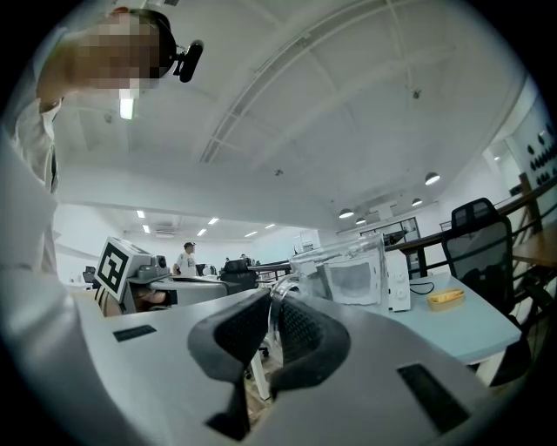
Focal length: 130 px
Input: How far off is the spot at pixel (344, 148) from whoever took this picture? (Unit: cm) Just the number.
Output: 310.0
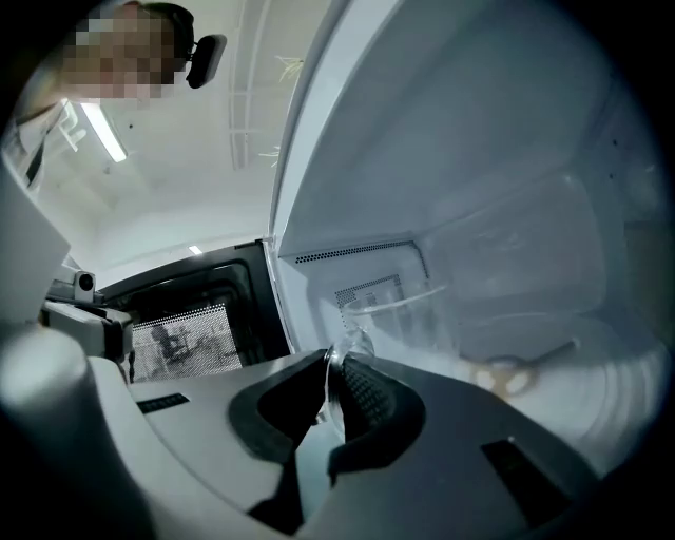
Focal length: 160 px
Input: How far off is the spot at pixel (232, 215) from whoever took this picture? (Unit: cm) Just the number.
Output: 228.8
